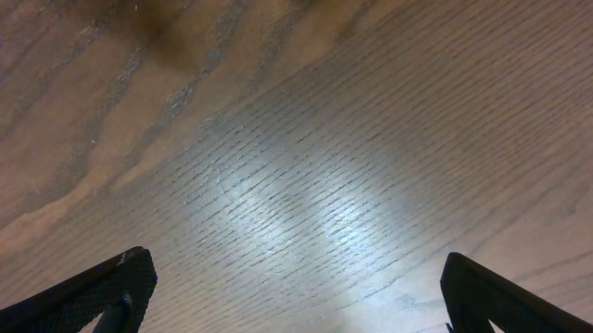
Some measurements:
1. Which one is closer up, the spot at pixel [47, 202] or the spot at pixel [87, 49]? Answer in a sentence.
Of the spot at pixel [47, 202] and the spot at pixel [87, 49], the shallower in depth is the spot at pixel [87, 49].
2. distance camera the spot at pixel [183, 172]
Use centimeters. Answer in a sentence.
Along the camera's viewing axis, the spot at pixel [183, 172] is 16.6 cm out.
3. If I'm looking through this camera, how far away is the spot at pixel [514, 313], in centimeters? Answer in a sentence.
The spot at pixel [514, 313] is at a depth of 6.4 cm.
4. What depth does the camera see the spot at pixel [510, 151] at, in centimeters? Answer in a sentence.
The z-distance from the camera to the spot at pixel [510, 151] is 17.8 cm.
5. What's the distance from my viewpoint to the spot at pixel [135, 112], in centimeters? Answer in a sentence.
Looking through the camera, the spot at pixel [135, 112] is about 14.9 cm away.
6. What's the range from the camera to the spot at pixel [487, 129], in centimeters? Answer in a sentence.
The camera is separated from the spot at pixel [487, 129] by 17.0 cm.
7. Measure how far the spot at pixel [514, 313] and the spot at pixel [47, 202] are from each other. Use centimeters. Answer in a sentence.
The distance separating the spot at pixel [514, 313] and the spot at pixel [47, 202] is roughly 21.2 cm.
